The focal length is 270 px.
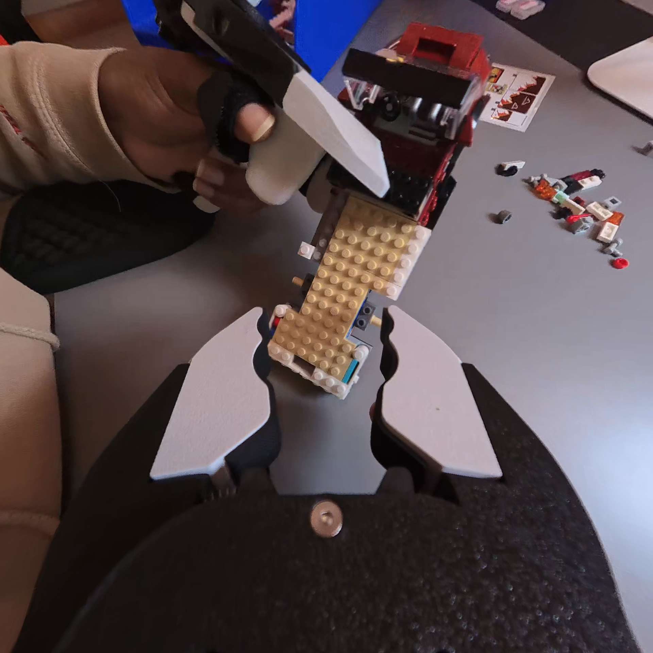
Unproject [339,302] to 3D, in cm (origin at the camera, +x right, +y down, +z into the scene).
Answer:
(0.7, -1.4, 15.6)

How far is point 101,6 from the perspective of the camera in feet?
1.309

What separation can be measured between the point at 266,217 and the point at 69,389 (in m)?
0.200

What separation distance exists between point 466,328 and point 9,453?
275 millimetres

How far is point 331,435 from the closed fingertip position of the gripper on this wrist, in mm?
82

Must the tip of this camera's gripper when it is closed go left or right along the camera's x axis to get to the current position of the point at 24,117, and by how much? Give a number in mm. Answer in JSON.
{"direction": "left", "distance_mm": 202}

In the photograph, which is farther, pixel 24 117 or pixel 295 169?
pixel 24 117

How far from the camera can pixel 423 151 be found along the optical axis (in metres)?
0.123

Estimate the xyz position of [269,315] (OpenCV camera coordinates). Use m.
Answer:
(-0.043, -0.008, 0.208)

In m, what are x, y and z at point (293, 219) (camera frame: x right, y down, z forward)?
(-0.029, -0.094, 0.242)

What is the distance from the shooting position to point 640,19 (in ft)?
1.031

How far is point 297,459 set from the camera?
0.168 meters

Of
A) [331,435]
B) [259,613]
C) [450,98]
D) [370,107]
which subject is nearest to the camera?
[259,613]

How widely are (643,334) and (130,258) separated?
37.8 cm

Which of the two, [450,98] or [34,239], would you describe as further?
[34,239]

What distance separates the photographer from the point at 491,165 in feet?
0.813

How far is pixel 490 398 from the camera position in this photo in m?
0.079

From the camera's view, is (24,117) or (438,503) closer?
(438,503)

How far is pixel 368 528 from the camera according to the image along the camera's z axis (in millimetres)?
48

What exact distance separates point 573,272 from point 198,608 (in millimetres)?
269

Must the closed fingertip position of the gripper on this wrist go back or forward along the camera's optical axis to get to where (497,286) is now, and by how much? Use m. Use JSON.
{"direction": "forward", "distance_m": 0.057}

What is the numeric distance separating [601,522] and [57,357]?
364mm

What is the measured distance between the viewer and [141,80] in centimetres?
14.5

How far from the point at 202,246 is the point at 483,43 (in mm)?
401

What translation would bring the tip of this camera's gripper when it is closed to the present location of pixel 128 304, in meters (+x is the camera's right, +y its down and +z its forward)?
(-0.159, -0.009, 0.077)

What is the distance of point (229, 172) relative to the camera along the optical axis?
167mm

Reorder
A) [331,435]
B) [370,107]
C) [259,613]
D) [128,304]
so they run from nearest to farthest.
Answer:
[259,613], [370,107], [331,435], [128,304]
